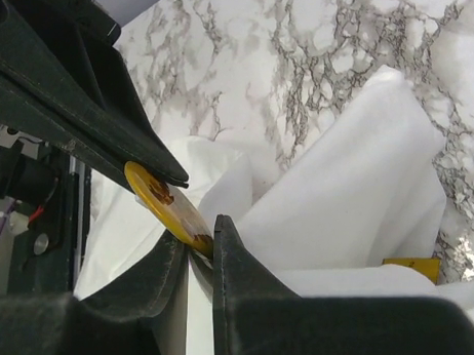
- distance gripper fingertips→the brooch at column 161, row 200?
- 24 millimetres
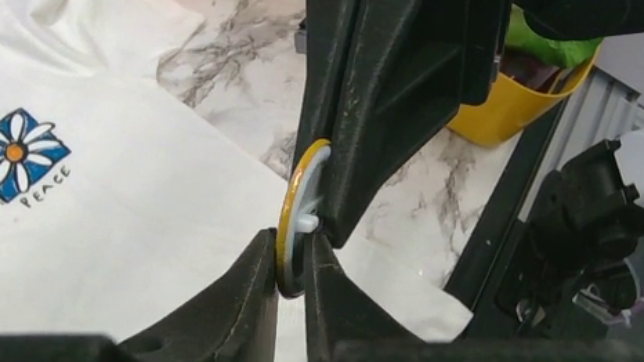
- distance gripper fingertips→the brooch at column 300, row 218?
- 11 millimetres
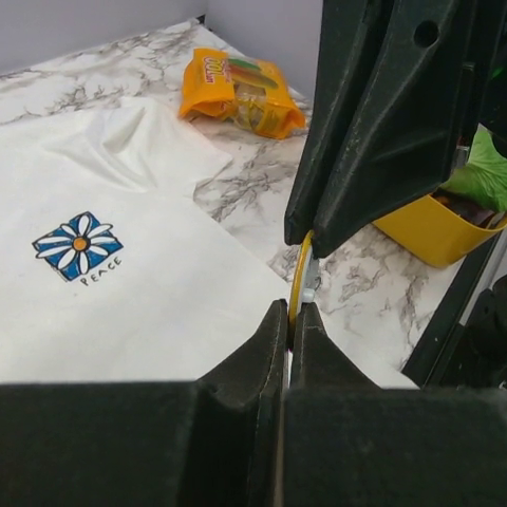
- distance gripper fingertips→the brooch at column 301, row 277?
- 19 millimetres
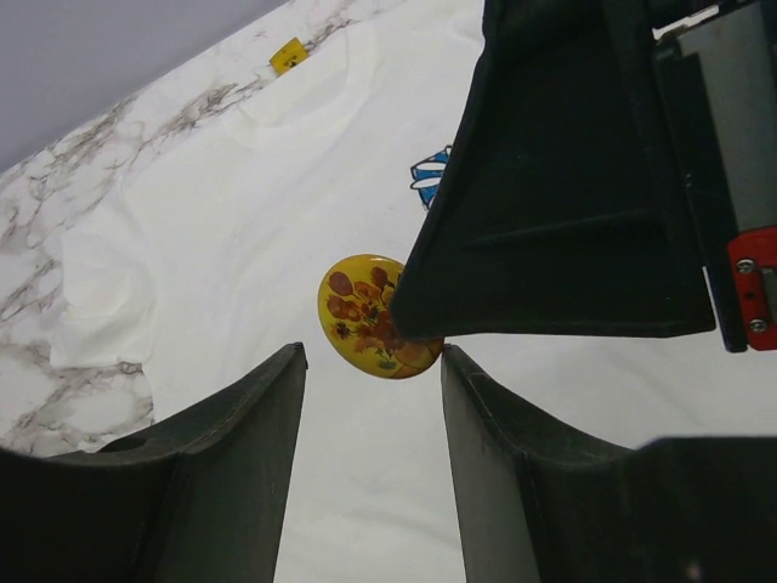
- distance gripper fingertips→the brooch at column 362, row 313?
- 14 millimetres
